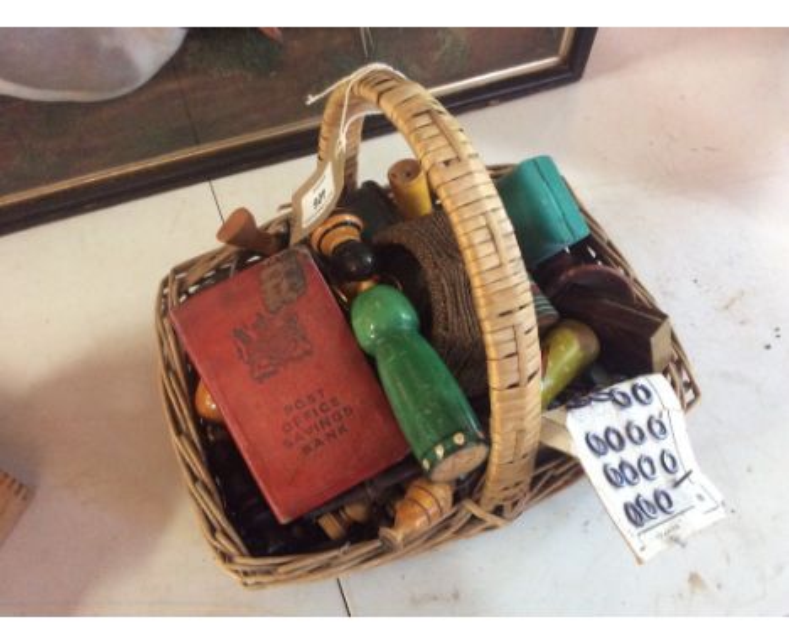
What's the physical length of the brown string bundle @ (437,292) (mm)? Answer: Approximately 121 mm
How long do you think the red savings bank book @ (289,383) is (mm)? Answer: Approximately 154 mm
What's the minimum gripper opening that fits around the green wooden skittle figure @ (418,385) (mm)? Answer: Approximately 38 mm
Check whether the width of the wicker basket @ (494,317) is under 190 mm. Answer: Nope
